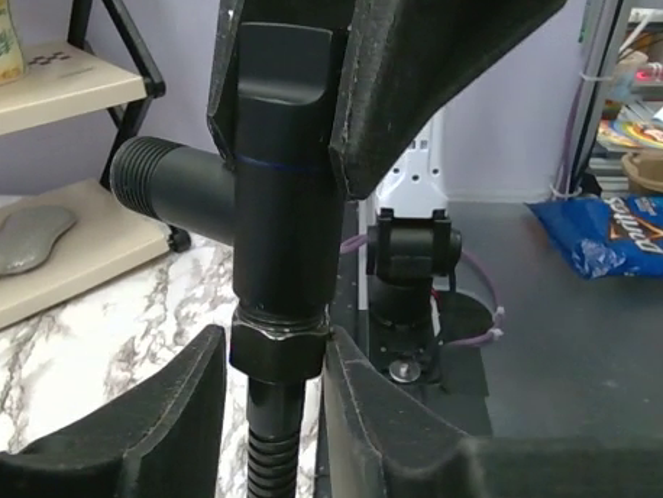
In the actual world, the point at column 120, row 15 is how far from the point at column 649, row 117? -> 94 centimeters
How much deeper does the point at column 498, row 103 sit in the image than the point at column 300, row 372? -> 67 centimeters
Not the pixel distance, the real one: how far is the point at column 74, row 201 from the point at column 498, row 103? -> 61 centimeters
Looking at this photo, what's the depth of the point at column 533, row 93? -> 79 centimeters
